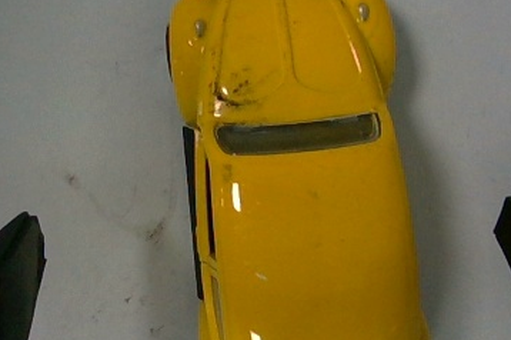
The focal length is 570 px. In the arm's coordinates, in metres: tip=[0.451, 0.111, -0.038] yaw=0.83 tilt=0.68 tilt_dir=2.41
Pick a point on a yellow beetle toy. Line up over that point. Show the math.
Yellow beetle toy: pixel (307, 226)
Going straight down, the gripper lands at: (243, 216)
Gap right in the picture ≈ 0.012 m
Gap up in the picture ≈ -0.001 m
Picture right, in the arm's axes = (cos(yaw), sin(yaw)) = (cos(0.83), sin(0.83)) = (0.675, 0.738)
Picture up, in the arm's axes = (-sin(yaw), cos(yaw)) = (-0.738, 0.675)
Move = gap right × picture right + gap up × picture up = 0.012 × (0.675, 0.738) + (-0.001) × (-0.738, 0.675) = (0.009, 0.008) m
New position = tip + move = (0.451, 0.111) + (0.009, 0.008) = (0.460, 0.119) m
Length of the move = √(0.009² + 0.008²) = 0.012 m
Lined up already (within 0.02 m)? 0.012 < 0.02, so yes
